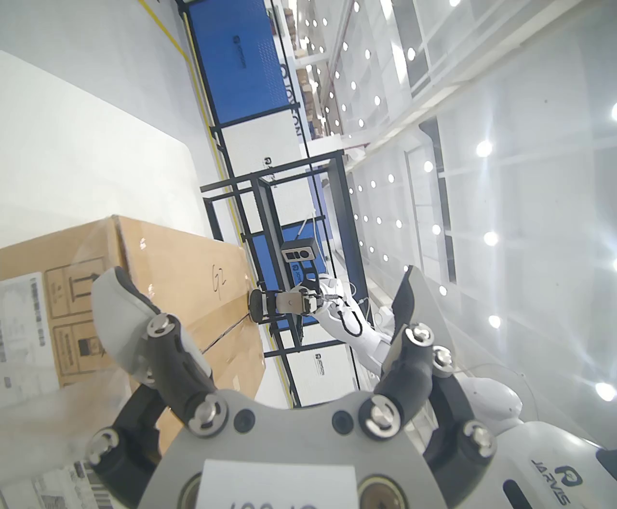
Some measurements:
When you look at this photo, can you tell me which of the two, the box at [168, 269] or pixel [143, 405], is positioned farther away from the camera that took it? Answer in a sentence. As for the box at [168, 269] and pixel [143, 405], the farther away is the box at [168, 269].
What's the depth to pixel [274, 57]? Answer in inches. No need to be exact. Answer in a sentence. The distance from the camera to pixel [274, 57] is 105 inches.
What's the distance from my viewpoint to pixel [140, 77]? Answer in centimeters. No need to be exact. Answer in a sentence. From the viewpoint of this photo, pixel [140, 77] is 158 centimeters away.
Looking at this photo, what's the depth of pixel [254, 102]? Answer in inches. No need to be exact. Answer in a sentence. Pixel [254, 102] appears at a camera distance of 110 inches.
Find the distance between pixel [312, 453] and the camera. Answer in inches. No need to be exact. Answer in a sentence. The camera is separated from pixel [312, 453] by 2 inches.
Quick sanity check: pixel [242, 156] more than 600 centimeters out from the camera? Nope
